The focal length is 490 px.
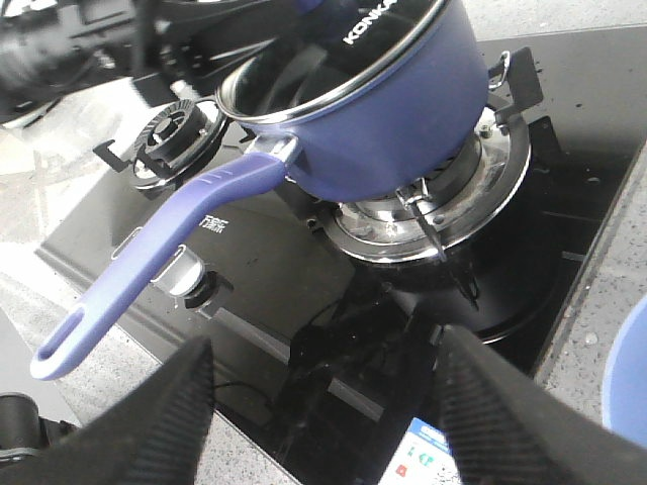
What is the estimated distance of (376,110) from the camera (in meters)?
0.272

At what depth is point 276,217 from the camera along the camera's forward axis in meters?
0.488

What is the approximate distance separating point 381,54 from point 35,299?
0.598 m

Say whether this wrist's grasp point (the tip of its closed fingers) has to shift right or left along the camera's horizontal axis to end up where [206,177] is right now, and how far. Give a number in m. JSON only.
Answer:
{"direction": "left", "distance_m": 0.065}

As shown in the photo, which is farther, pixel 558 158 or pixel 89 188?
pixel 89 188

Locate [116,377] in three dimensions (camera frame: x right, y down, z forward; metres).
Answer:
(-0.196, 0.136, 0.465)

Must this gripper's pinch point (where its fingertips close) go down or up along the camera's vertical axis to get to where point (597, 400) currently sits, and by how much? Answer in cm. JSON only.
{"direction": "down", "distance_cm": 5.2}

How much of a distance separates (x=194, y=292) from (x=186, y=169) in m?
0.249

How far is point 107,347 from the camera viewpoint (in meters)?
0.502

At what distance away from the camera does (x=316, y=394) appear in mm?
334

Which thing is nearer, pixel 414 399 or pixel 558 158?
pixel 414 399

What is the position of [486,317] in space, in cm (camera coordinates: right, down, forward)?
(9.7, 5.2, 30.3)

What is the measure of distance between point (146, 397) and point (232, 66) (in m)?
0.259

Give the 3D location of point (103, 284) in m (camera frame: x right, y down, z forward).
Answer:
(-0.108, 0.025, 0.240)

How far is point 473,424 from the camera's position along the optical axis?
93mm

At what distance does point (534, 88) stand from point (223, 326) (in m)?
0.310

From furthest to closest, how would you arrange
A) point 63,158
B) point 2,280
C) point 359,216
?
point 63,158
point 2,280
point 359,216

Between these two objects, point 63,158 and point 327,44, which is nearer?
point 327,44

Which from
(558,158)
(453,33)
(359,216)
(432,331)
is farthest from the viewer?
(359,216)

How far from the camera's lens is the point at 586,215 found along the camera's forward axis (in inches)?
12.18

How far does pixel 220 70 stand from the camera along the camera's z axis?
305 millimetres

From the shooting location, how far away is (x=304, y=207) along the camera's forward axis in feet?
1.404

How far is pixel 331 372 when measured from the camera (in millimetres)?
339

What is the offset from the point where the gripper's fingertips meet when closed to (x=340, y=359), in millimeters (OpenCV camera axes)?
(8, 56, 225)

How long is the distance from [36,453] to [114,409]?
430 mm

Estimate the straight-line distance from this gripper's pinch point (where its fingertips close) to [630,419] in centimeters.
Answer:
9.7

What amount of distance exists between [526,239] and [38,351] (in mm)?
283
